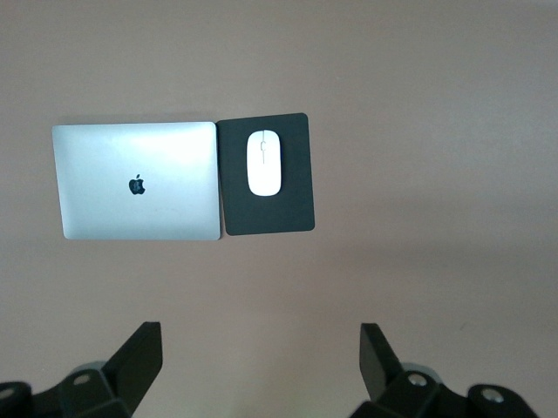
Depth to the white mouse seen at (264, 162), please. Use cm. About 58.3 centimeters.
Depth to the closed silver laptop seen at (135, 183), please. Use cm. About 61.0 centimeters.
Depth to the black mat seen at (291, 213), please. Use cm. About 61.2 centimeters.
Depth to the spot at (342, 104), please. Use cm. About 57.9 centimeters.
Depth to the spot at (210, 311), please. Use cm. About 65.2 centimeters.
Depth to the spot at (119, 13), please. Use cm. About 57.8 centimeters.
